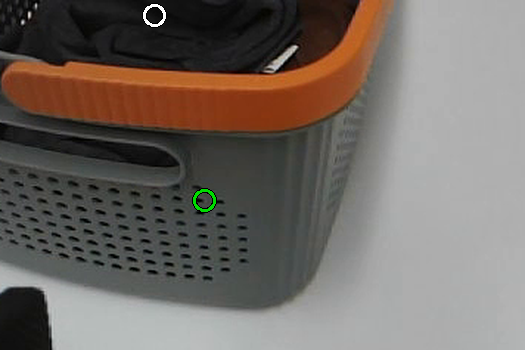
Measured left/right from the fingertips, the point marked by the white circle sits 4in to the left.
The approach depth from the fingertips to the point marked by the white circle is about 14in.
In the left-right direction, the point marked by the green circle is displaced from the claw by 2in to the left.
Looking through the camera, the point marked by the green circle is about 14in away.
